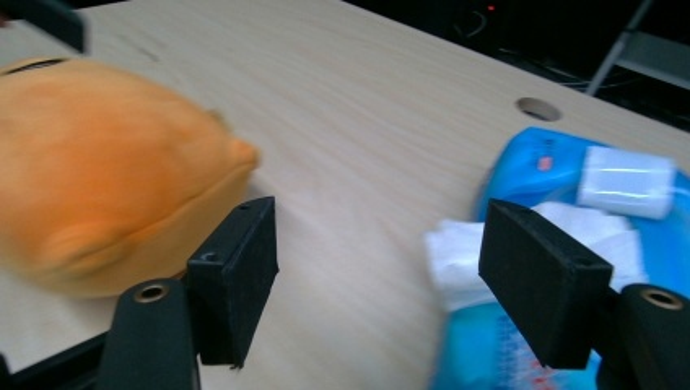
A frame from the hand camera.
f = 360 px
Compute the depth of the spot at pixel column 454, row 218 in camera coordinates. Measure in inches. ~10.4 in
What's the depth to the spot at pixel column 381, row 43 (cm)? ~48.6 cm
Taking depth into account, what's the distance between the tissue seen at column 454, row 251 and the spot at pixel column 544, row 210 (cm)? ~5.5 cm
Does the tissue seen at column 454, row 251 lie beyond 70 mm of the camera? yes
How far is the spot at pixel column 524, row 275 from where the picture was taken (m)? ~0.080 m
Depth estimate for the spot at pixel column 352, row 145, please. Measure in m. ~0.316 m
